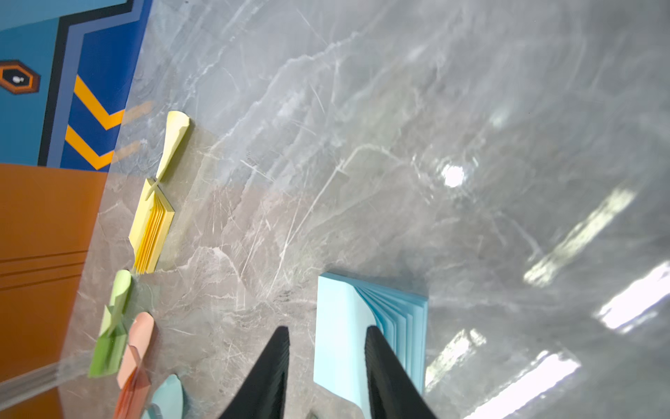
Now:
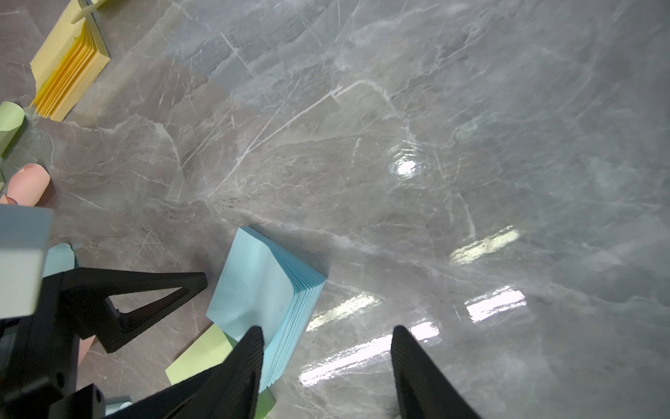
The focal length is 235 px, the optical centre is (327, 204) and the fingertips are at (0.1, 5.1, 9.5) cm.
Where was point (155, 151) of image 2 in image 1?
[218, 271]
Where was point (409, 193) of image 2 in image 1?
[446, 230]
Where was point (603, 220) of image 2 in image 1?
out of view
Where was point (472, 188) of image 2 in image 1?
[511, 201]
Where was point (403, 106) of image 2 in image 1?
[404, 152]
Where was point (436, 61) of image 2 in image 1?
[418, 102]
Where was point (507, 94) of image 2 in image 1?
[502, 98]
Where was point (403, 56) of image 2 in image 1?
[386, 111]
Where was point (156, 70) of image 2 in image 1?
[205, 207]
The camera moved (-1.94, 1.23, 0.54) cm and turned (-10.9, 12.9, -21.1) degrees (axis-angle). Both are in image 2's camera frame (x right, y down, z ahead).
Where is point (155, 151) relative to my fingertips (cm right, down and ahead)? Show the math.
In image 1: (218, 271)
Lens distortion: small, but non-square pixels can throw off triangulation
Depth by eye ≈ 22.4 cm
Right of the camera ≈ -16.5 cm
Down from the camera ≈ -4.8 cm
From the fingertips = (right, down, depth) - fingertips = (-16.5, -4.8, 22.4) - (0.1, 5.1, 9.5) = (-16.6, -9.9, 12.9) cm
Would the fingertips close on that exact spot? no
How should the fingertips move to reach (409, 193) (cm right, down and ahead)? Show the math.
In image 1: (446, 230)
Lens distortion: small
Without the rotation = (446, 230) rotated by (10.9, -12.9, 21.1) degrees = (377, 214)
Disparity in x = 377 - 409 = -32 px
Pixels from centre = 377 - 327 = 50 px
Depth = (focal length × move right - pixels from centre × move ahead) / disparity = (235 × (-1.94) - 50 × 0.54) / (-32) = (-455.9 - 27) / (-32) = -482.9 / (-32) = 15.1 cm
Right of the camera = (x - centre x) × depth / focal length = (409 - 327) × 15.1 / 235 = 5.3 cm
Down from the camera = (y - centre y) × depth / focal length = (193 - 204) × 15.1 / 235 = -0.7 cm
From the fingertips = (right, down, depth) - fingertips = (5.3, -0.7, 15.1) - (0.1, 5.1, 9.5) = (5.2, -5.8, 5.6) cm
Would the fingertips close on that exact spot? no
